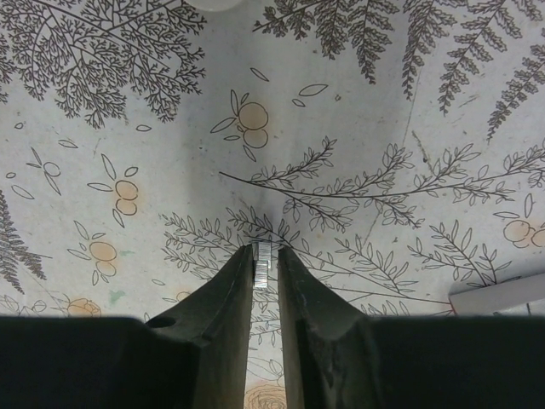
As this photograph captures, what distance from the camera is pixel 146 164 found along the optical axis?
14.1 centimetres

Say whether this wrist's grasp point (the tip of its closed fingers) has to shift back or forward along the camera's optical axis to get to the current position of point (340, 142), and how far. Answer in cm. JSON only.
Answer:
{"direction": "back", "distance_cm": 2.1}

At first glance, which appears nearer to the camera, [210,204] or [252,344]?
[210,204]

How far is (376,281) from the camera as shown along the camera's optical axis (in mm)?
155

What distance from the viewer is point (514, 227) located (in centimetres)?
13.6

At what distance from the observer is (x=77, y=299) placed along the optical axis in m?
0.182

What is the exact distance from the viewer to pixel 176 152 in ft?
0.449

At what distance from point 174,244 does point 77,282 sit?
59 mm

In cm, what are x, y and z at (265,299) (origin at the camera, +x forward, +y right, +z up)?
(16.7, -0.3, -4.3)

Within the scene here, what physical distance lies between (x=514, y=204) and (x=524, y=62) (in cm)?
4.9

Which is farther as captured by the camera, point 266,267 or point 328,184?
point 266,267

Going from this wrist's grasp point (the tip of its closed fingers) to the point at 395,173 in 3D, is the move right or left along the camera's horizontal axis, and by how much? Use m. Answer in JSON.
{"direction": "right", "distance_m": 0.047}

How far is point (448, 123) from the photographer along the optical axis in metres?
0.121

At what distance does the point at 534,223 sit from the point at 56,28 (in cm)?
18.0

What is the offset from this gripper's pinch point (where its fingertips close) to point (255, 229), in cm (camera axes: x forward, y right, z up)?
(0.0, -0.4, 1.0)

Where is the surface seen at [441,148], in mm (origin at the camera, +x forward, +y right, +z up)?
(125, 57, 19)

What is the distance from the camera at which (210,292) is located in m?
0.095

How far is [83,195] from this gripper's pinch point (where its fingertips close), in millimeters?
79

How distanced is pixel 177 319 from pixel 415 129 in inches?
3.77

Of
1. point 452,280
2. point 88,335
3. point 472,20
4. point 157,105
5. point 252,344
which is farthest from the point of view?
point 252,344

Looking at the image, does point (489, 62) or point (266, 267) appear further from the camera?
point (266, 267)

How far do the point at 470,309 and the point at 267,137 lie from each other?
0.344 feet

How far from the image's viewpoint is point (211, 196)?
0.144m

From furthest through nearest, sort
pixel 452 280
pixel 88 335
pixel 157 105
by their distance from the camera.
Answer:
pixel 452 280
pixel 157 105
pixel 88 335

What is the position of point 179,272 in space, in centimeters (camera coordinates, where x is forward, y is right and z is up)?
(16.5, -4.2, -3.1)

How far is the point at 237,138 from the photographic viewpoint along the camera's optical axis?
5.18 inches

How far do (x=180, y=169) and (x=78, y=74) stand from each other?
0.156 feet
